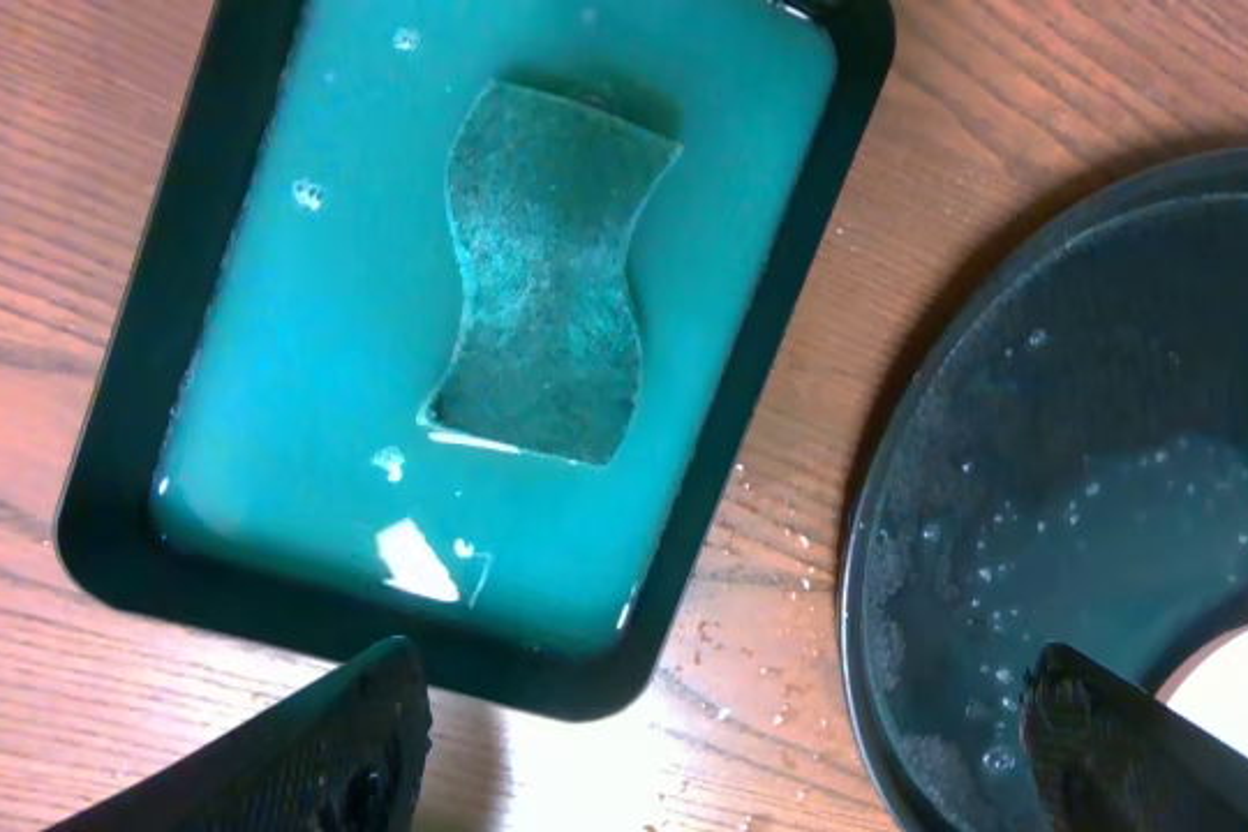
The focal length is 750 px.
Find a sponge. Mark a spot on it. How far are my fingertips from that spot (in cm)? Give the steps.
Where the fingertips would meet: pixel (720, 682), depth ≈ 9.5 cm
Sponge: pixel (548, 266), depth ≈ 25.0 cm
Forward = object depth - fingertip depth = 25.0 - 9.5 = 15.5 cm
Right of the fingertips ≈ -5.9 cm
Down from the fingertips ≈ -8.4 cm
Total distance = sqrt(forward^2 + right^2 + down^2) = sqrt(15.5^2 + (-5.9)^2 + (-8.4)^2) = 18.6 cm
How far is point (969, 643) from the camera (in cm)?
32.4
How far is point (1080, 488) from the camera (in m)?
0.323
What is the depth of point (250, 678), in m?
0.275
